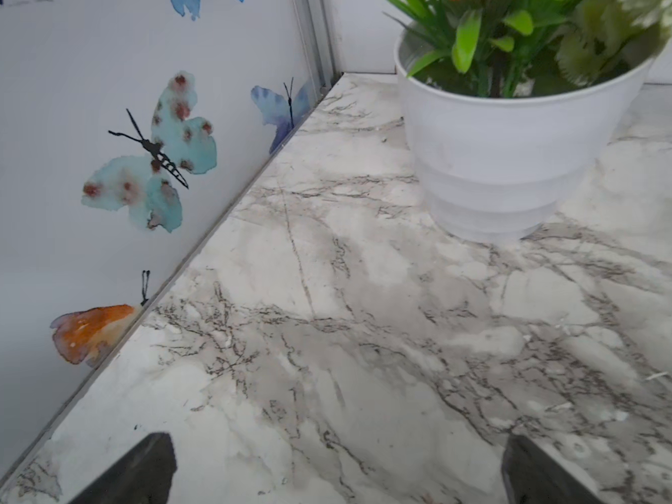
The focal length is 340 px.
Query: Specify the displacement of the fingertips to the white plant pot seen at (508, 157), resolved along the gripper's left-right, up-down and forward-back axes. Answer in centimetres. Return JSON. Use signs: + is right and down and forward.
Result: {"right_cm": 8.9, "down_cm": -5.3, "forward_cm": 11.1}
